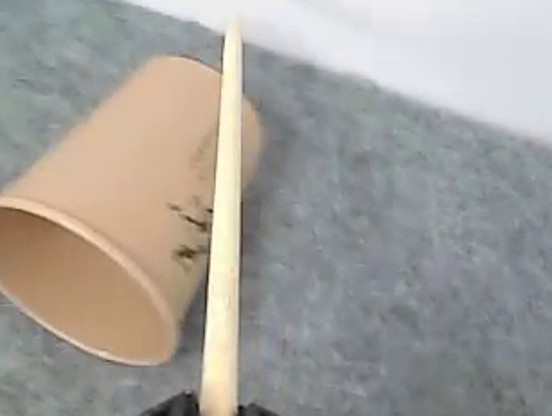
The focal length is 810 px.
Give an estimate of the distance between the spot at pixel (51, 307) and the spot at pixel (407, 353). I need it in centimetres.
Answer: Best guess: 13.2 centimetres.
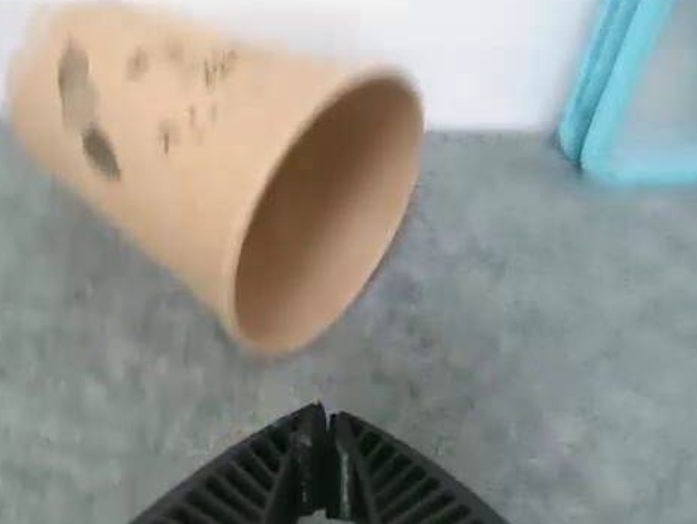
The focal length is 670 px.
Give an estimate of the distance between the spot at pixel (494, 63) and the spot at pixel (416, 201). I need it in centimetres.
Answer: Best guess: 7.2 centimetres.
